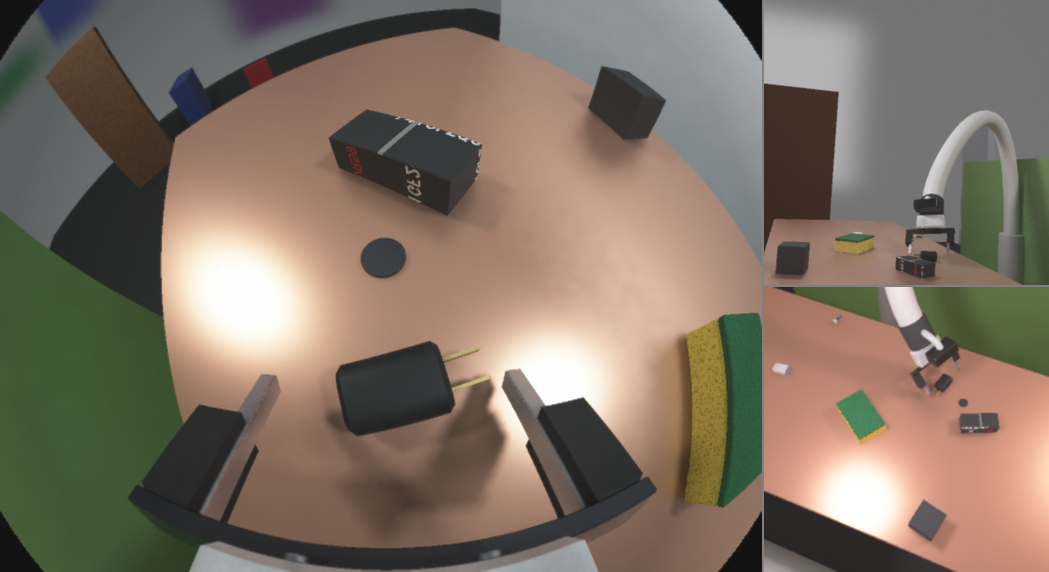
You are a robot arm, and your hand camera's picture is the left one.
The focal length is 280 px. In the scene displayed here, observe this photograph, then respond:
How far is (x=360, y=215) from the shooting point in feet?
0.523

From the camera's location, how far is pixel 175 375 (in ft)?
0.436

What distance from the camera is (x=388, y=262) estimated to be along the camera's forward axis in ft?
0.464

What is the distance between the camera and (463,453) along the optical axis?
0.100 meters

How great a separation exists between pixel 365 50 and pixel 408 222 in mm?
349

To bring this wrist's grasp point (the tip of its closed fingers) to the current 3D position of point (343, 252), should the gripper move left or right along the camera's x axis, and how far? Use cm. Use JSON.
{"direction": "left", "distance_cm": 2.5}

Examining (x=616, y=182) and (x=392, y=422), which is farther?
(x=616, y=182)

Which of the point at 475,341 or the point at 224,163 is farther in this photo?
the point at 224,163

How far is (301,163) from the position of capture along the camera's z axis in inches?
7.56

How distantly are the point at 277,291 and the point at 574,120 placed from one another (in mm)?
290

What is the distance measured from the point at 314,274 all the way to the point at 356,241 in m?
0.030

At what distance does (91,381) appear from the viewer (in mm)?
264

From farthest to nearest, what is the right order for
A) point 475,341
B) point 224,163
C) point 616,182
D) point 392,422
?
point 224,163 > point 616,182 > point 475,341 > point 392,422

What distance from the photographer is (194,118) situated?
1797mm

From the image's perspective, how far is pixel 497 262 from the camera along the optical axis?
0.134 m

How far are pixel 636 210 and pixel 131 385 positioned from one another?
0.757 m

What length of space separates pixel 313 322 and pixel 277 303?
25 mm

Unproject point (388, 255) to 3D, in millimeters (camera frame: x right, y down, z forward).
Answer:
(4, -16, 143)

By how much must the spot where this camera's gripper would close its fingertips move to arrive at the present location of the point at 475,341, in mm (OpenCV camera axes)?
(40, -12, 20)

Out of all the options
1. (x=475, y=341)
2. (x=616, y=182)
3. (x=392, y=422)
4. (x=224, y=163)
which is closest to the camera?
(x=392, y=422)

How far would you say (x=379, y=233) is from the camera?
0.152 meters

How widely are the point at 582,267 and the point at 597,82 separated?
22.0 cm

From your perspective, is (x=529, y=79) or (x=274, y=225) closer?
(x=274, y=225)

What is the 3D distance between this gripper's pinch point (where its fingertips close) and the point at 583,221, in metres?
0.151

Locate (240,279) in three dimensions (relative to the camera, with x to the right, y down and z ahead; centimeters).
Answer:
(-8.6, -0.4, 15.4)

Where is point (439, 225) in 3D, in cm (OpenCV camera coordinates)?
(3.3, -3.4, 14.9)
